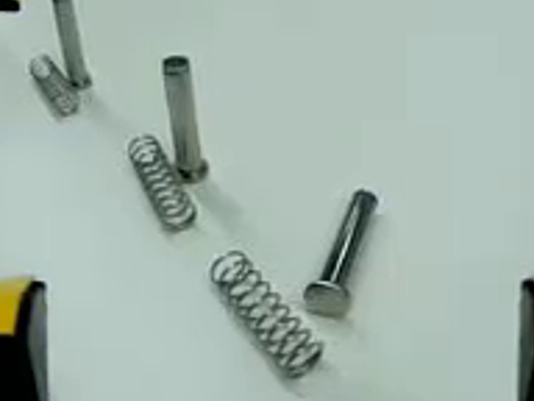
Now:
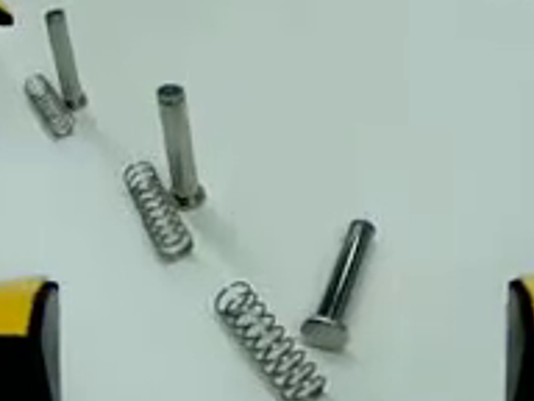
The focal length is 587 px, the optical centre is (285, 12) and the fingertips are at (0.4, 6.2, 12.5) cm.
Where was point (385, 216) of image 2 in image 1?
[386, 190]
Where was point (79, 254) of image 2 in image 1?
[80, 231]
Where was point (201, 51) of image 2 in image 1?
[205, 34]
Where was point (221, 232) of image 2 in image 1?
[223, 203]
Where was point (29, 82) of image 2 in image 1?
[34, 63]
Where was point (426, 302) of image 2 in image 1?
[427, 272]
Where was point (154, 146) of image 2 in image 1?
[159, 120]
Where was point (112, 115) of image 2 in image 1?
[117, 92]
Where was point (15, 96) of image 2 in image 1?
[20, 77]
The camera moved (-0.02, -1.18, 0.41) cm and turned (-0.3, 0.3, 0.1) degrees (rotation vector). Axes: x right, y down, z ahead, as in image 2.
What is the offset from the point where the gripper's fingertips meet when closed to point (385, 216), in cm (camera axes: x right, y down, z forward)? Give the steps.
Same point in image 1: (386, 190)
Lens distortion: too large to triangulate
Depth by eye: about 24.0 cm
Right of the camera: about 4.3 cm
Down from the camera: about 8.8 cm
From the fingertips = (right, down, depth) - fingertips = (4.3, 8.8, 24.0) - (0.4, 6.2, 12.5) = (3.9, 2.6, 11.5) cm
Is that point where the fingertips would close? no
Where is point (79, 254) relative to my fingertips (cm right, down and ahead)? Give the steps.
Same point in image 1: (80, 231)
Lens distortion: too large to triangulate
Depth by eye: about 21.9 cm
Right of the camera: about -8.6 cm
Down from the camera: about 10.1 cm
From the fingertips = (right, down, depth) - fingertips = (-8.6, 10.1, 21.9) - (0.4, 6.2, 12.5) = (-9.0, 3.9, 9.4) cm
Is that point where the fingertips would close? no
